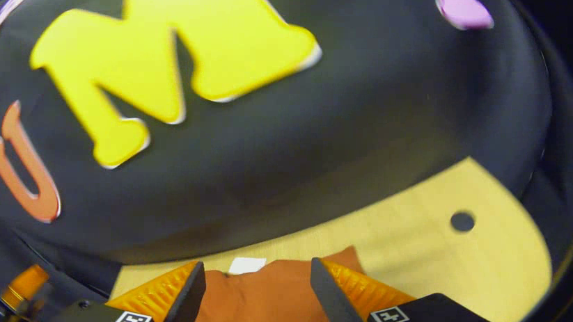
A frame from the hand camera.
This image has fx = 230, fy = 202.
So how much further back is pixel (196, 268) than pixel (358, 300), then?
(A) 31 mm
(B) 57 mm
A

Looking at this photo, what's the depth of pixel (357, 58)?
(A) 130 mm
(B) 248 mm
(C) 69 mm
B

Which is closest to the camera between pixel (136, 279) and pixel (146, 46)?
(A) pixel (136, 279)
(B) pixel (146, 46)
B

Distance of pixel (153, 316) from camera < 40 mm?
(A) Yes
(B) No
B

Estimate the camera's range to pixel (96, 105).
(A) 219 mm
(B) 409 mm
A

